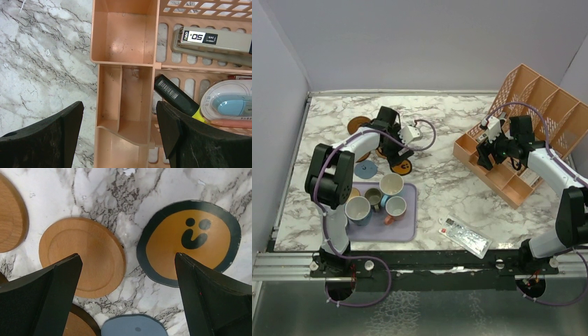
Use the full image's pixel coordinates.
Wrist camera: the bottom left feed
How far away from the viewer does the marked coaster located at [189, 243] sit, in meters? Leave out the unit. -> 0.153
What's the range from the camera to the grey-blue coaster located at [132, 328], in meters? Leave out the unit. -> 0.202
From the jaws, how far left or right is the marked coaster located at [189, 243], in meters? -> right 0.055
